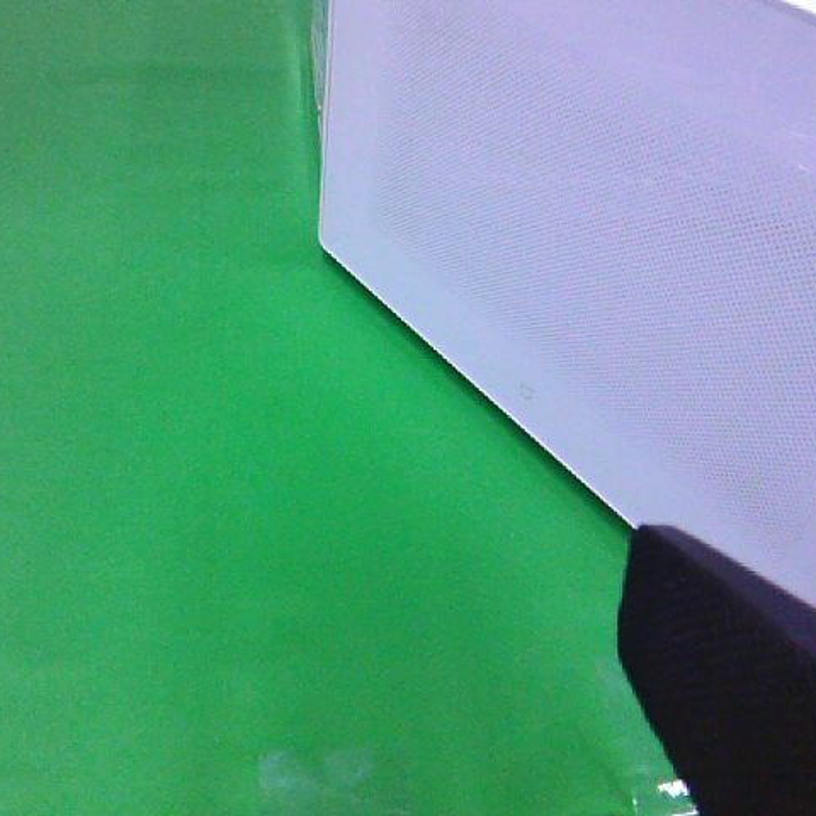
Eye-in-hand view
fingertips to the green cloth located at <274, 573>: 28 centimeters.
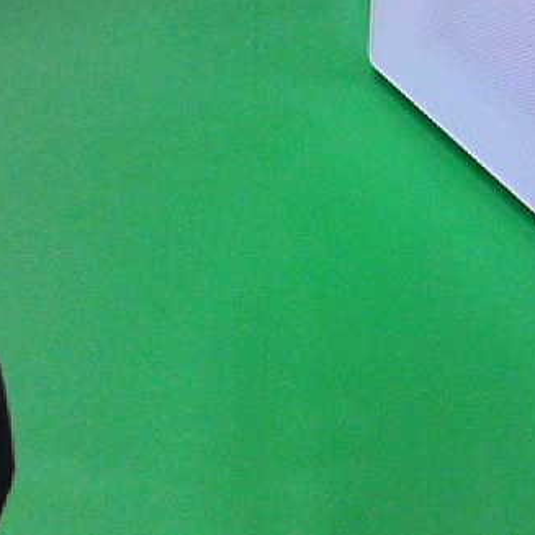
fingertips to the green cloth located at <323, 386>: 28 centimeters.
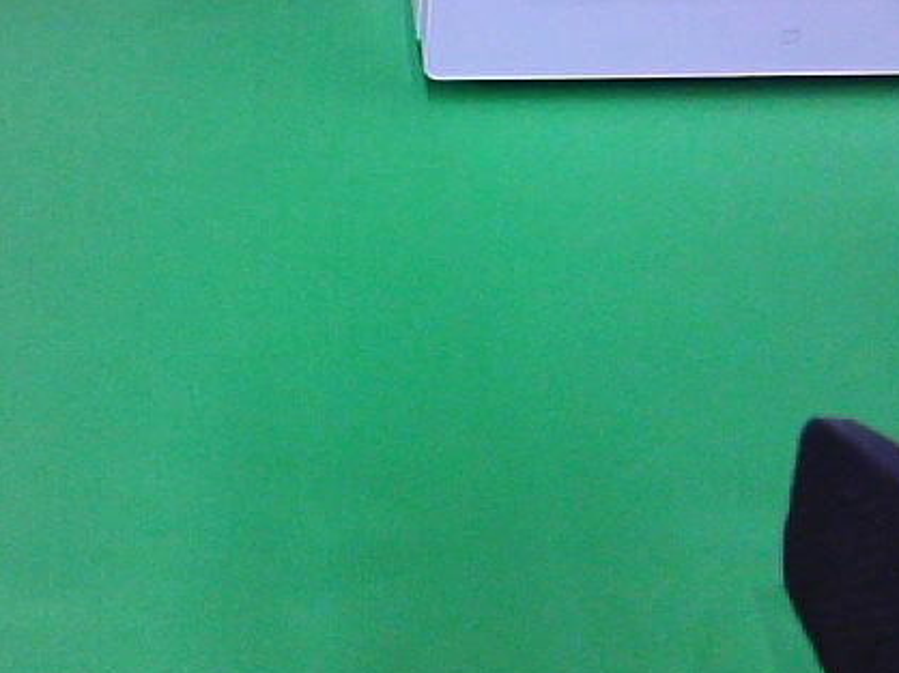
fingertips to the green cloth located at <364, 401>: 30 centimeters.
